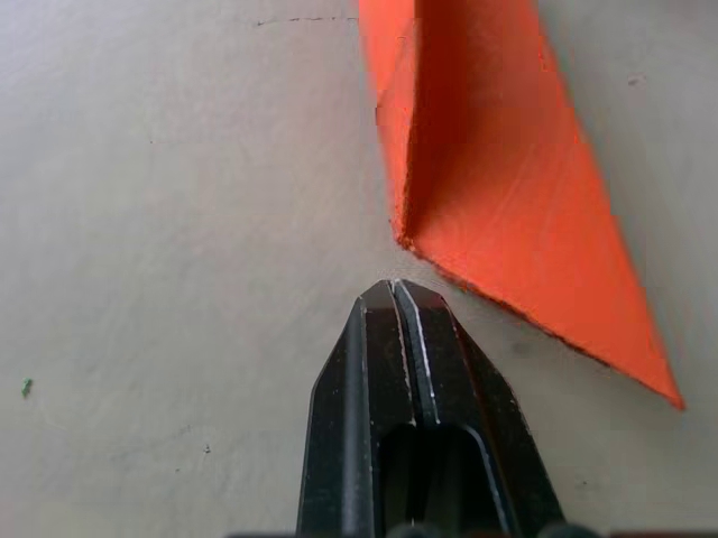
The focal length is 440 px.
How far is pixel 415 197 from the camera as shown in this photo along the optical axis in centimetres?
9.8

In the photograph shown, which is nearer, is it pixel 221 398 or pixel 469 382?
pixel 469 382

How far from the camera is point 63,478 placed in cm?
9.1

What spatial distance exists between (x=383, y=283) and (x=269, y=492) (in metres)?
0.047

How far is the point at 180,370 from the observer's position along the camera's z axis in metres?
0.098

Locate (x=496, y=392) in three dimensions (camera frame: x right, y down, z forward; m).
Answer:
(0.021, 0.019, 0.067)

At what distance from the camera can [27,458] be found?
92mm

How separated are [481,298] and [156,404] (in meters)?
0.075

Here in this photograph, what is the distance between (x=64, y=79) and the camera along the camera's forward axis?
130mm

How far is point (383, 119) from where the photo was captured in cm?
11.6

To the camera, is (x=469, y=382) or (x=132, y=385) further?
(x=132, y=385)

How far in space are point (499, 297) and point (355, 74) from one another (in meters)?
0.077

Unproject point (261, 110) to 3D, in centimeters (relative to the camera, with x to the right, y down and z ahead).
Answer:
(-2.7, -4.3, 12.3)

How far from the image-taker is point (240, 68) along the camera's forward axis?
0.421 feet

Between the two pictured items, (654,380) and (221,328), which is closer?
(654,380)

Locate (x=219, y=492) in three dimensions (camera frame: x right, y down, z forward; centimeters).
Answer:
(-2.8, 4.5, 8.8)

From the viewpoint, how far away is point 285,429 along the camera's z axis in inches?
3.59

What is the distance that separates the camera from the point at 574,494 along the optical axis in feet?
0.262

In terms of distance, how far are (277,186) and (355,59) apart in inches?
1.81

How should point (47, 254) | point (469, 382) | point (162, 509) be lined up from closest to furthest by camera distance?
point (469, 382) < point (162, 509) < point (47, 254)

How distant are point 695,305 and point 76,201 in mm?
151

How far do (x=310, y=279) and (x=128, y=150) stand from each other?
0.211 ft

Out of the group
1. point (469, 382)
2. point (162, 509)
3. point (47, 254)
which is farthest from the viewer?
point (47, 254)
